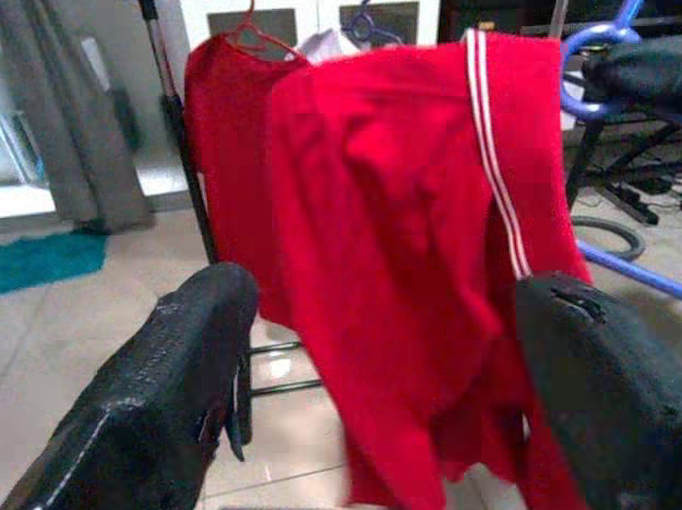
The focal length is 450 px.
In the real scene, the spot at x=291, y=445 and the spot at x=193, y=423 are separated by 39.0 inches, point to point.
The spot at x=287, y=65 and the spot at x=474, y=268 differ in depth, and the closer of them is the spot at x=474, y=268.
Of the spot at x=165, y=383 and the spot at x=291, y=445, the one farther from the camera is the spot at x=291, y=445.
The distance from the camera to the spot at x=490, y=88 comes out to 9.1 inches.
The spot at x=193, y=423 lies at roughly 2.6 inches from the camera.
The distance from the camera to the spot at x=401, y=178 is 10.8 inches.
